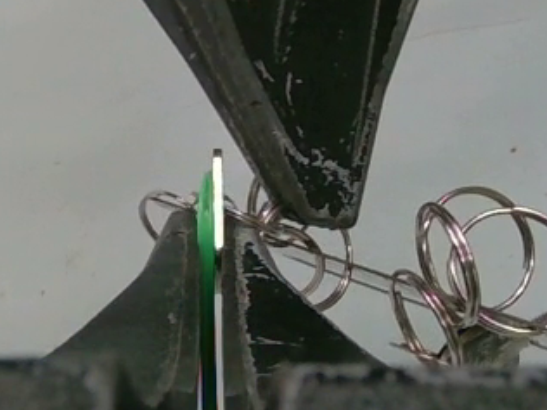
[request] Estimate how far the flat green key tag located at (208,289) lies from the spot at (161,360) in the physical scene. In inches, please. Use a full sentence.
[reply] The Euclidean distance from the spot at (161,360) to the flat green key tag located at (208,289) measures 1.1in.
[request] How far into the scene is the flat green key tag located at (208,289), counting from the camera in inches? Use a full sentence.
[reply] The distance between the lens and the flat green key tag located at (208,289) is 4.1in.
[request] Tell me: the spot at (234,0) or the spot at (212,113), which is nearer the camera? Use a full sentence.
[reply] For the spot at (234,0) versus the spot at (212,113), closer to the camera is the spot at (234,0).
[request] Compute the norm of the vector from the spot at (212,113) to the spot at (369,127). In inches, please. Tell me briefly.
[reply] Straight-line distance, the spot at (212,113) to the spot at (369,127): 14.2in.
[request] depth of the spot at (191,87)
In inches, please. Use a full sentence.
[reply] The distance from the camera to the spot at (191,87) is 20.6in.
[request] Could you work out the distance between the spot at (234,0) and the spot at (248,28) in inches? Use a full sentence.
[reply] The distance from the spot at (234,0) to the spot at (248,28) is 0.2in.
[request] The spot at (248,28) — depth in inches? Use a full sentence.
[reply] Relative to the camera, the spot at (248,28) sits at a depth of 5.3in.
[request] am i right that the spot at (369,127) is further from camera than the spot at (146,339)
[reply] yes
